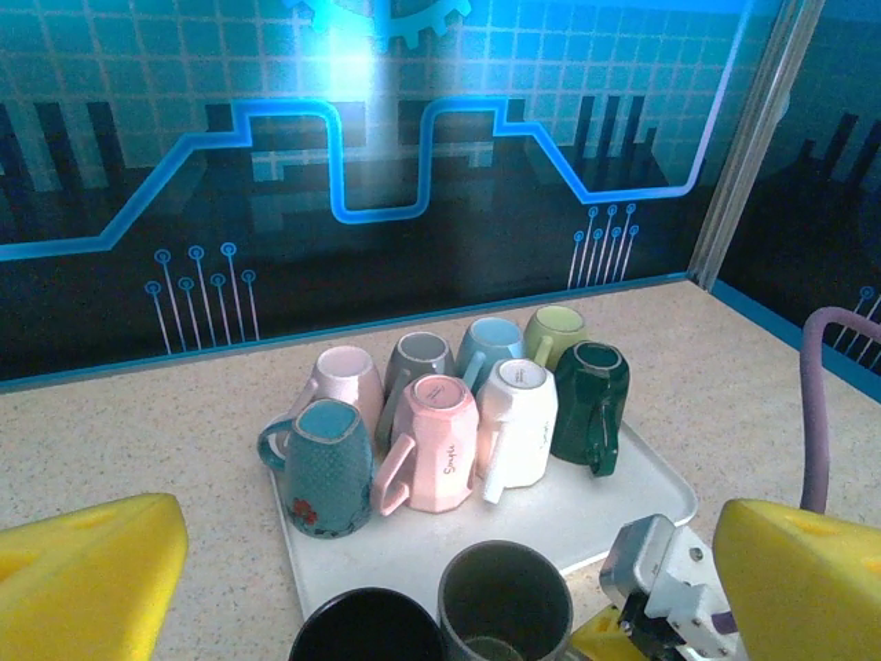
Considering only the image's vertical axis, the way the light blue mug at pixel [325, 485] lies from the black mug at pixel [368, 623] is up.
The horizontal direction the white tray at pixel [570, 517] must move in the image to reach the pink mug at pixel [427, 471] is left.
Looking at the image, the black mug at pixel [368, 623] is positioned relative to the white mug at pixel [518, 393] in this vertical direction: down.
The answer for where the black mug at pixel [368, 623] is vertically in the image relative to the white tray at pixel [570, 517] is down.
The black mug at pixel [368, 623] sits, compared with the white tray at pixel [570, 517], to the left in the photo.
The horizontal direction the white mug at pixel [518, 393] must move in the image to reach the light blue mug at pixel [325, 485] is left.
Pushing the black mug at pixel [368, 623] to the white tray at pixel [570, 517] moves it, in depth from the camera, farther
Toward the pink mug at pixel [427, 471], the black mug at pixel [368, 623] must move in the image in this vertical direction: up.
